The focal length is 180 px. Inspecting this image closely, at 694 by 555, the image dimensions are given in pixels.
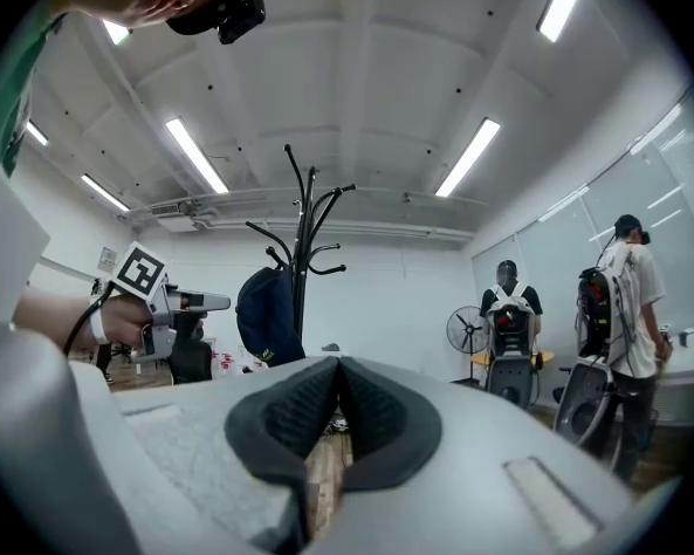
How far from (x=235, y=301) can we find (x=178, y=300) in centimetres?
325.8

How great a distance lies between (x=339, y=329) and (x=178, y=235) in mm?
4364

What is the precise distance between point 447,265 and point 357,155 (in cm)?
270.9

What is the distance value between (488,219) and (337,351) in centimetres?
353.2

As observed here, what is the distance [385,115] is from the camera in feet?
6.32

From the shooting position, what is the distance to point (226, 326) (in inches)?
107.79

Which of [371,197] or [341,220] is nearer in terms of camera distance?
[341,220]

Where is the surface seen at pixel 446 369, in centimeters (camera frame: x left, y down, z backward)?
(-179.0, 166.4, -279.0)

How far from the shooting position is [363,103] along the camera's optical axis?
1.77 meters

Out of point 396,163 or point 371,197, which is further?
point 371,197

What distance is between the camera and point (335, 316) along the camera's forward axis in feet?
9.75

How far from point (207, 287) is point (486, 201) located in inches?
218.95

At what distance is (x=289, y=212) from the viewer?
126.93 inches

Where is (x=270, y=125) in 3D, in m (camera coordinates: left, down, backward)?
(1.131, -2.271, -1.998)

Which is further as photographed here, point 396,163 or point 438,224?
point 438,224

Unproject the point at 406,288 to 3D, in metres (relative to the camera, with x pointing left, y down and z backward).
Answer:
(-1.097, 0.209, -3.174)

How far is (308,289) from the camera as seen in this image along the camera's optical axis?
10.087 feet

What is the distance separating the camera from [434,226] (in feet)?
9.95

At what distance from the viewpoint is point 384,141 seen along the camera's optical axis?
235.9 cm

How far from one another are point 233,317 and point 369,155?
12.209 ft

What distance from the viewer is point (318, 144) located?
7.982ft
